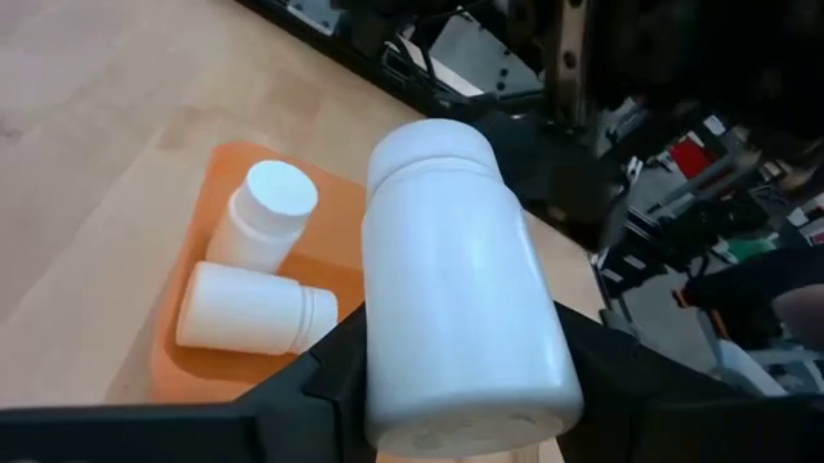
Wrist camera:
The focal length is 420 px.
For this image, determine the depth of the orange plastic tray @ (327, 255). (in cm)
29 centimetres

